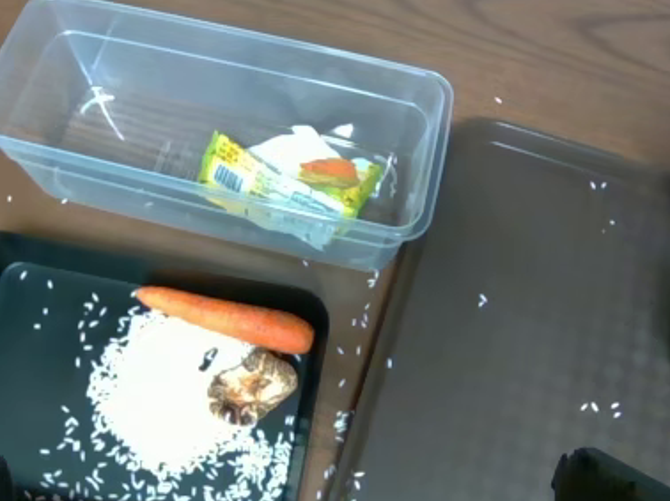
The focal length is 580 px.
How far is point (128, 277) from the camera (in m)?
0.444
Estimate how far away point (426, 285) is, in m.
0.450
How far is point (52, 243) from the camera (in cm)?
43.0
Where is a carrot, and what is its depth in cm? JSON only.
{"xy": [270, 328], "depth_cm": 41.0}
